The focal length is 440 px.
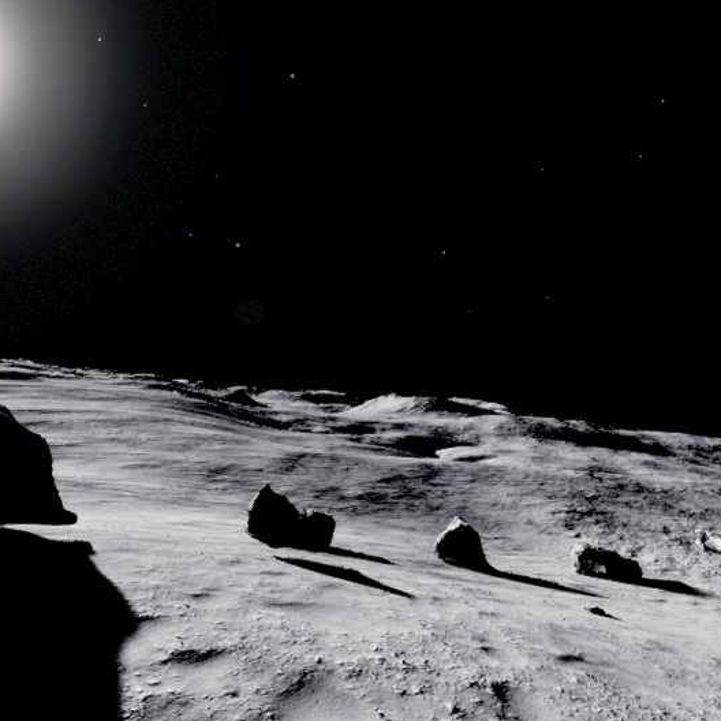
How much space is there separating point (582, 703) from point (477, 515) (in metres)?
39.6

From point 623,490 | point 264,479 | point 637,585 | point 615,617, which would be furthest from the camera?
point 623,490

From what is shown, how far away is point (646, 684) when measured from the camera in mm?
5809

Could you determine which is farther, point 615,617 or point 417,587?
point 615,617

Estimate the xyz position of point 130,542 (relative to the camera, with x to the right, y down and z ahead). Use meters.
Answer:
(-5.21, 4.21, 9.32)

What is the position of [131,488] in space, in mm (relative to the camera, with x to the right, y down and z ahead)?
(-15740, 9055, 28549)

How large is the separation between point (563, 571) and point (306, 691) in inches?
937

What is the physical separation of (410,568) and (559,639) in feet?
27.4

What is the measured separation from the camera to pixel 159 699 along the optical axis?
3.41 meters

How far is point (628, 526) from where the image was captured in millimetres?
43602

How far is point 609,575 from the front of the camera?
21.7 m

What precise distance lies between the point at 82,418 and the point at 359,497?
5936cm

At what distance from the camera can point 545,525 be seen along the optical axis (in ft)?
135

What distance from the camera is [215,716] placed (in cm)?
333

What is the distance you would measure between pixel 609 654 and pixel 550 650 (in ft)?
3.93

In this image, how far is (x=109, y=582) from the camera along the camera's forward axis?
19.6 ft

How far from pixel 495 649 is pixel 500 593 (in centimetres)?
696

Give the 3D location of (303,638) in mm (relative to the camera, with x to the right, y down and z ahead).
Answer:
(-708, 3451, 5119)

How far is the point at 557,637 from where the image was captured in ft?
24.2

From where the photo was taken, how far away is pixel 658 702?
5.26 meters

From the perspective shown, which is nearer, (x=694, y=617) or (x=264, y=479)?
(x=694, y=617)

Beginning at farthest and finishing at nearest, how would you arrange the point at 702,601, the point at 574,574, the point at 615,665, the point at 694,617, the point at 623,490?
the point at 623,490 → the point at 574,574 → the point at 702,601 → the point at 694,617 → the point at 615,665
